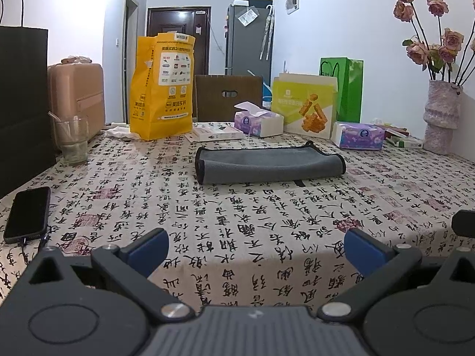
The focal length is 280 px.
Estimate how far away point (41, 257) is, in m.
0.067
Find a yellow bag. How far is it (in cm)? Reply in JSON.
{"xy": [161, 97], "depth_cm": 73.4}
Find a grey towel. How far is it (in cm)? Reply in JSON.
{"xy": [290, 164], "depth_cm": 57.4}
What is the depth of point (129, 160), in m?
0.588
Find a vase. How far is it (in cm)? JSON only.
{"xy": [443, 104], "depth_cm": 71.8}
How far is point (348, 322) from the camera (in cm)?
5.5
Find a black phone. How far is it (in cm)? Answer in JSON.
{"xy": [28, 217], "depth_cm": 30.2}
